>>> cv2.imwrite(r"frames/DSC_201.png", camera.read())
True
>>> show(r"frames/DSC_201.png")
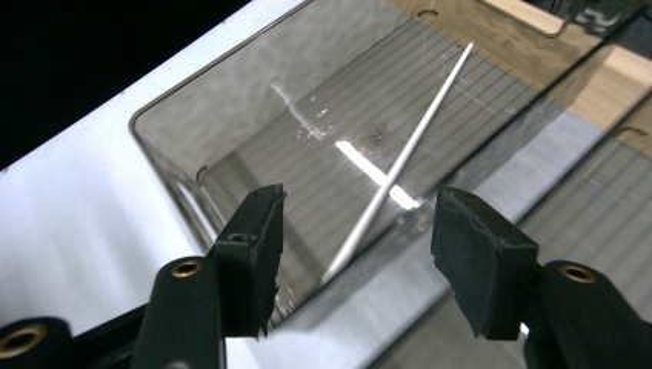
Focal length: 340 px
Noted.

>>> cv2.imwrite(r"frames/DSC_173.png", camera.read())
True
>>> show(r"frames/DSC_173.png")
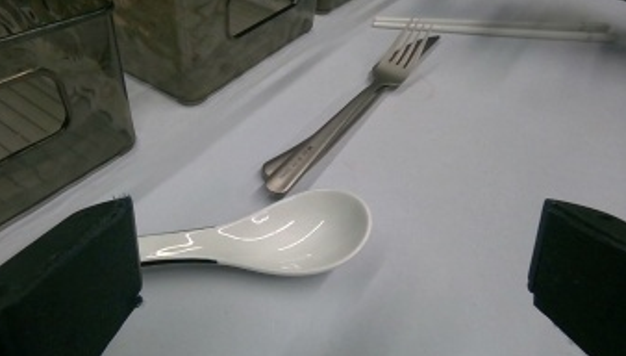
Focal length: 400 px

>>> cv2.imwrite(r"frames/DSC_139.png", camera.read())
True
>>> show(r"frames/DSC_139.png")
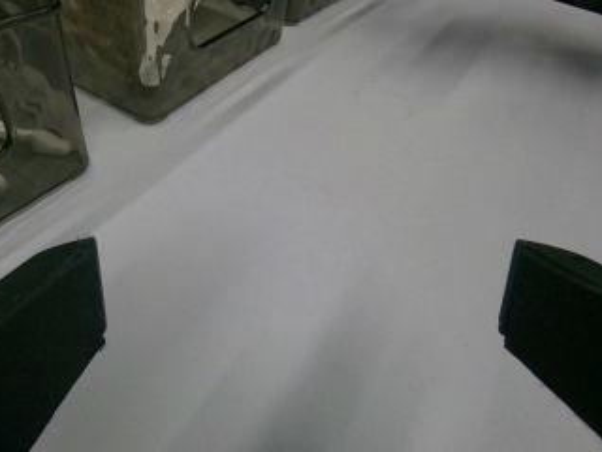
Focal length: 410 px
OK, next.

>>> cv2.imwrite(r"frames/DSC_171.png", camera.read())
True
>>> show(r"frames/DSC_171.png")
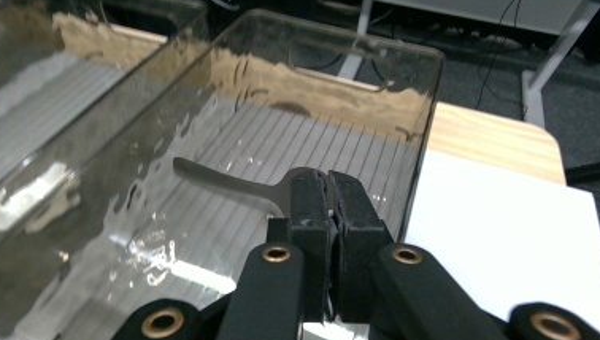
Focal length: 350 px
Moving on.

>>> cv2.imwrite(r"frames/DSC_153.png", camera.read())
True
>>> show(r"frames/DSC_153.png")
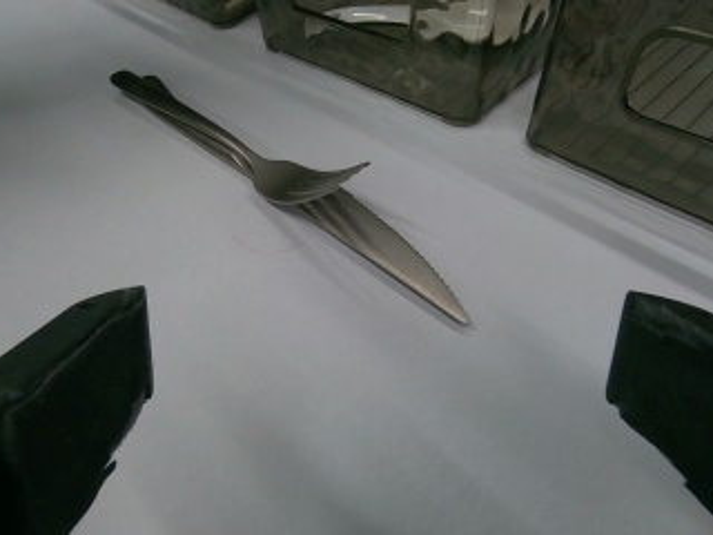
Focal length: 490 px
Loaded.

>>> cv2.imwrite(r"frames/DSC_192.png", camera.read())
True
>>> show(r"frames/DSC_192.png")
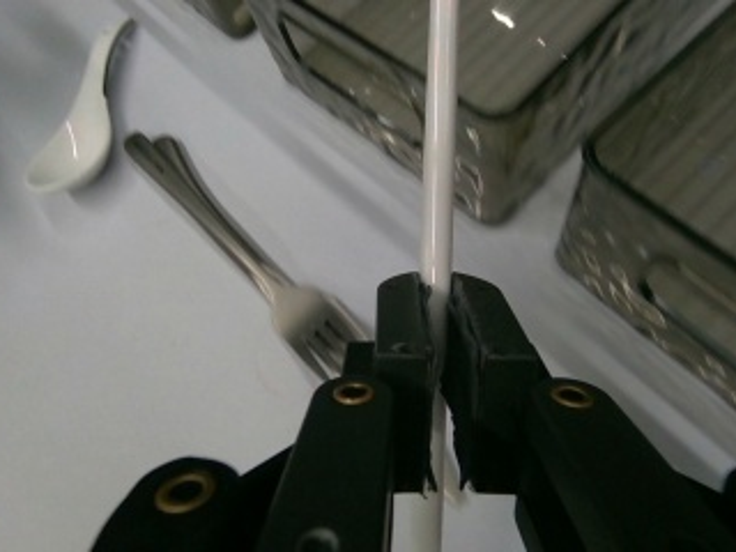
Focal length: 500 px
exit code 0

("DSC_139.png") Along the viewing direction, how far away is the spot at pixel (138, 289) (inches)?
6.3 inches

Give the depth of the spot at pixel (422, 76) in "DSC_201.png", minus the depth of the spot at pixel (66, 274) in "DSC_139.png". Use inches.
8.0 inches

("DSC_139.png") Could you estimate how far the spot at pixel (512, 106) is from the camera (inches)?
12.4 inches

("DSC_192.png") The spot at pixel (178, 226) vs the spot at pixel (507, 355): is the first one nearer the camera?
No

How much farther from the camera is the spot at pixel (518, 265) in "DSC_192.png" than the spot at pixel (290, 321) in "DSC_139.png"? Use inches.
1.7 inches

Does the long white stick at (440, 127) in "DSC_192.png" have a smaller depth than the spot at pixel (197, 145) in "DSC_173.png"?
Yes

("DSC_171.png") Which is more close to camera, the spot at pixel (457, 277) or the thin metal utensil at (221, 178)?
The spot at pixel (457, 277)

